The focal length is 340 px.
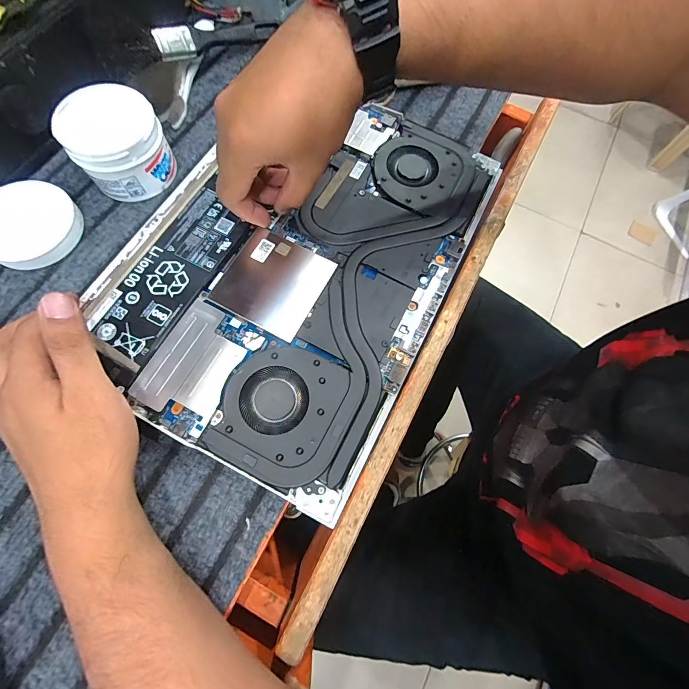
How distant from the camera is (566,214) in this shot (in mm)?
1297

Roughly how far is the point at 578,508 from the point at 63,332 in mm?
347

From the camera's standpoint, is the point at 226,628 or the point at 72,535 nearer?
the point at 72,535

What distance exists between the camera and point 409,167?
1.057 ft

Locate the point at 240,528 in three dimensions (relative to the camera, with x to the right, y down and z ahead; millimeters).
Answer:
(-73, 128, 240)

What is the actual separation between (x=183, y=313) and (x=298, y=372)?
10.0 cm

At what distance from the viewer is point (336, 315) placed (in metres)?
0.271

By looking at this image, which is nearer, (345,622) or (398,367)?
(398,367)

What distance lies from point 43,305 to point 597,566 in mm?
363

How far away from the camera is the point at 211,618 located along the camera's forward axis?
0.204 meters

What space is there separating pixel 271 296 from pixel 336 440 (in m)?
0.121

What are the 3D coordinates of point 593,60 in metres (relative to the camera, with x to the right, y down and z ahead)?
(0.154, -0.176, 0.213)

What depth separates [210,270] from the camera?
10.92 inches

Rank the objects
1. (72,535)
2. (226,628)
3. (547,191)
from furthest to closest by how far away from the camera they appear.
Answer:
(547,191) → (226,628) → (72,535)

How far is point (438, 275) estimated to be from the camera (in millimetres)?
293

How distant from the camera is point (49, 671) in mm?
210

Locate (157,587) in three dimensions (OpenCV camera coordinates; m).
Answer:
(-0.101, 0.132, 0.187)

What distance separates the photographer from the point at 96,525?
7.24 inches

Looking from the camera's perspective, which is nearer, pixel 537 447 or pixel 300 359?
pixel 300 359

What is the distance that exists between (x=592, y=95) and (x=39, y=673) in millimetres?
523

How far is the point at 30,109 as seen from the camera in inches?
11.27

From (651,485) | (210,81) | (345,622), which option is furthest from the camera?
(345,622)

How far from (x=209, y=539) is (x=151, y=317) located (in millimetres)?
165
